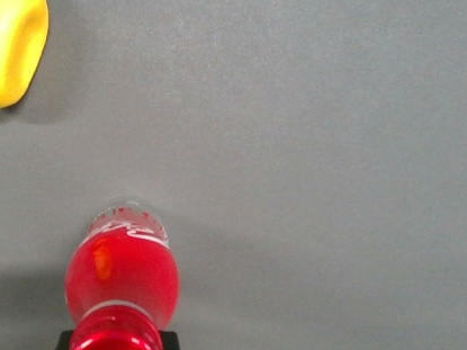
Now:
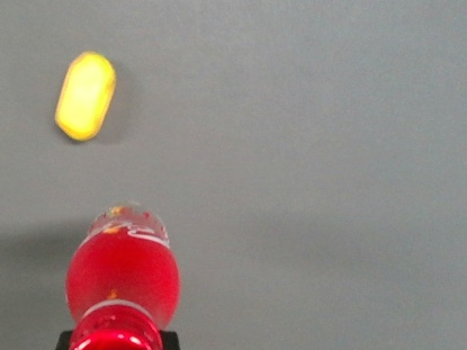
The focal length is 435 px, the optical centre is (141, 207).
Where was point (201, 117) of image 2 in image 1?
[190, 79]
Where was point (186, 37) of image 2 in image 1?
out of view
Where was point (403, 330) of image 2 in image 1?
out of view
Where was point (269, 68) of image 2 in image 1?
[297, 0]
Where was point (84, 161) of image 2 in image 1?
[3, 149]
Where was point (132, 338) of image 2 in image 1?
moved
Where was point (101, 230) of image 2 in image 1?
moved
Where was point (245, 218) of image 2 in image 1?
[263, 244]
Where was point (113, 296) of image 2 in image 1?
moved
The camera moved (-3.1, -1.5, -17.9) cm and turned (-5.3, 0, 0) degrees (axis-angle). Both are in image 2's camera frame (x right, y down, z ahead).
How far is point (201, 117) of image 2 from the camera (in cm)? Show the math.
Match in image 1: (190, 79)
Lens distortion: small
Corrected for the turn = (190, 79) rotated by (5.3, 0, 0) degrees = (192, 34)
Parallax in y = 34 − 117 = -83 px
Pixels from centre = 34 − 207 = -173 px
Depth = (focal length × move down − pixels from centre × move ahead) ÷ parallax = (435 × (-1.5) − (-173) × (-17.9)) ÷ (-83) = (-652.5 − 3096.7) ÷ (-83) = -3749.2 ÷ (-83) = 45.2 cm
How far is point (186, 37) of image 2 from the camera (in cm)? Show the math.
Match in image 1: out of view, so can't triangulate
Depth by eye ≈ 43.1 cm
